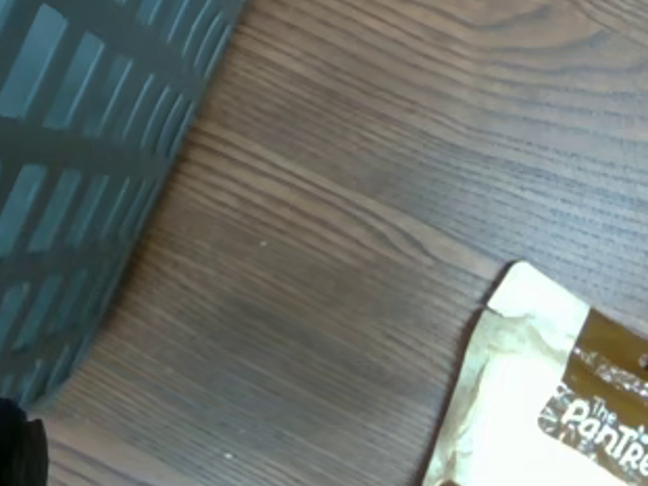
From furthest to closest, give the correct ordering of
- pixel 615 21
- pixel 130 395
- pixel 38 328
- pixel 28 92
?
pixel 130 395 > pixel 615 21 > pixel 38 328 > pixel 28 92

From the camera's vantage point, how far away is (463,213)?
32.6 centimetres

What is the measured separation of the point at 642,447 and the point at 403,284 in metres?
0.129

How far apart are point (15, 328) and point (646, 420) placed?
262mm

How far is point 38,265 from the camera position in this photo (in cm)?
22.8

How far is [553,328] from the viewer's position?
311mm

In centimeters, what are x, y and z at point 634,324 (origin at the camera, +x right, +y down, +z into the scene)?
(14.8, 3.9, 31.8)

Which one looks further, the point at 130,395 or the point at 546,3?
the point at 130,395

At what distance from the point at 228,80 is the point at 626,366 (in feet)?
0.768

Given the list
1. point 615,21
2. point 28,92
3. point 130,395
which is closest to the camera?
point 28,92

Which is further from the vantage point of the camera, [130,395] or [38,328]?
[130,395]

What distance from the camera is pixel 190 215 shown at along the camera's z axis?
34.1 centimetres

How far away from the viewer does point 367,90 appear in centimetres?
33.0

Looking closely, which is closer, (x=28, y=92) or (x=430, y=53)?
(x=28, y=92)

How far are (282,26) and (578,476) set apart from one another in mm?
254

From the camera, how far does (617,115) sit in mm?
316

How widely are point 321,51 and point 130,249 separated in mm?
134

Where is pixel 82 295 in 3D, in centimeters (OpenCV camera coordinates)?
(-10.0, 2.1, 28.8)

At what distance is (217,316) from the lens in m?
0.341

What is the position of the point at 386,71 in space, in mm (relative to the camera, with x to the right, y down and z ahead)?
(31, -85, 329)

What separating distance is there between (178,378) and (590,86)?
24.8cm

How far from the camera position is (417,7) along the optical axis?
1.071 feet

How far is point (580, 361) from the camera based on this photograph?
1.005 ft
